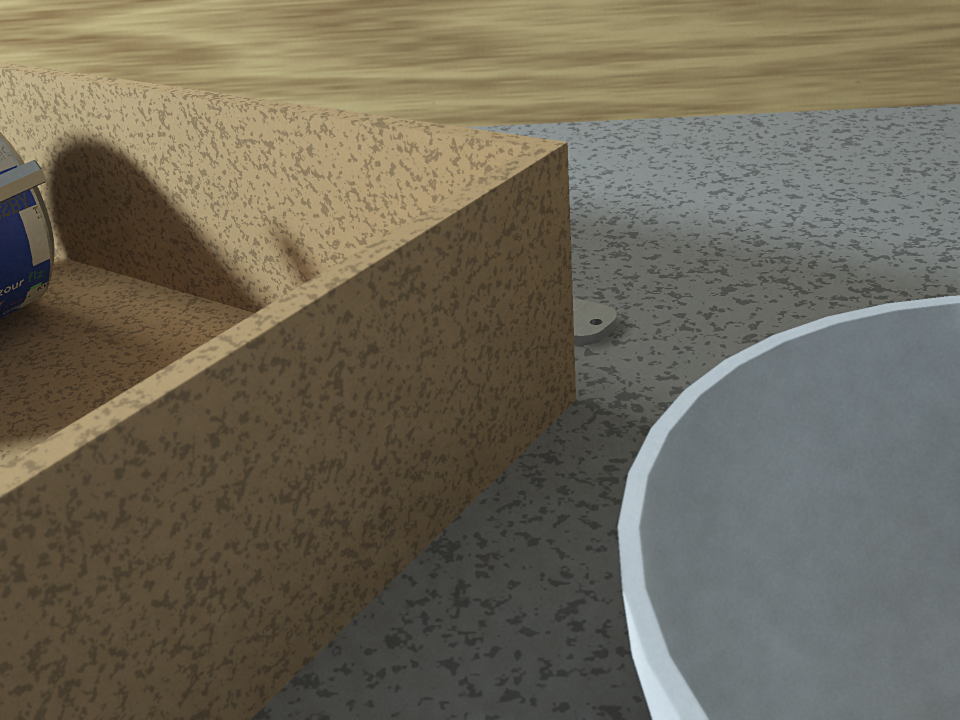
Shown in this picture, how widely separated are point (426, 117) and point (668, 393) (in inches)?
19.62

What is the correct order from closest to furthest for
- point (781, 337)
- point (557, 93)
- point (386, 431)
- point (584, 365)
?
point (781, 337)
point (386, 431)
point (584, 365)
point (557, 93)

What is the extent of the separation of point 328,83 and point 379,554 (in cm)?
57.1

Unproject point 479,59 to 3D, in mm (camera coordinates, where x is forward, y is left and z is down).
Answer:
(722, 0, -208)

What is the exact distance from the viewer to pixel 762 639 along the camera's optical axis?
0.612 ft

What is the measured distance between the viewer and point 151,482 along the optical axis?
16.7cm

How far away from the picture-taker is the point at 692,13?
0.695 metres

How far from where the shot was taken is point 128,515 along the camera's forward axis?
16.5 cm

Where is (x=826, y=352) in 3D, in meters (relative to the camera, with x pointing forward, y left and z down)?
(0.198, -0.066, -0.001)

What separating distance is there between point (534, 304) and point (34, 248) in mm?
173

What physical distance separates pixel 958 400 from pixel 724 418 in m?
0.055

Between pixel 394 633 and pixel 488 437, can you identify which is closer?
pixel 394 633

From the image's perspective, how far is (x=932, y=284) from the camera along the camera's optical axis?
1.099 feet

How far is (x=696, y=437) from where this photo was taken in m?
0.181

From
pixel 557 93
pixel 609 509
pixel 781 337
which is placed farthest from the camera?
pixel 557 93

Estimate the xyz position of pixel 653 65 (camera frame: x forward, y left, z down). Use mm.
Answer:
(714, -119, -202)

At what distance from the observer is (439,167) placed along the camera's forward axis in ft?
0.894

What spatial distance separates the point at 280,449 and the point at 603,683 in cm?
7.8

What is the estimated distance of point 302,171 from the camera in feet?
0.992

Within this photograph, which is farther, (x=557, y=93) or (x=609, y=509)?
(x=557, y=93)

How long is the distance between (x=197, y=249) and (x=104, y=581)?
0.201 metres

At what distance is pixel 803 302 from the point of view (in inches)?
13.04

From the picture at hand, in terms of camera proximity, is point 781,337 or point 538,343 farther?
point 538,343
